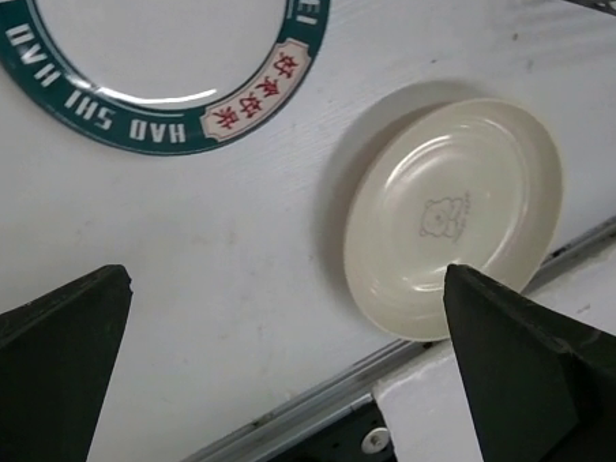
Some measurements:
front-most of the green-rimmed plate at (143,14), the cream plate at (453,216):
the green-rimmed plate
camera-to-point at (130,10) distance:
28.0 centimetres
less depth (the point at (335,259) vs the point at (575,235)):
the point at (335,259)
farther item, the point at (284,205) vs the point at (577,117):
the point at (577,117)
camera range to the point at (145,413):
39.1 centimetres
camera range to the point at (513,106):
38.8 centimetres
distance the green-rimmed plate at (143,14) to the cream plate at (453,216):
27.3 centimetres
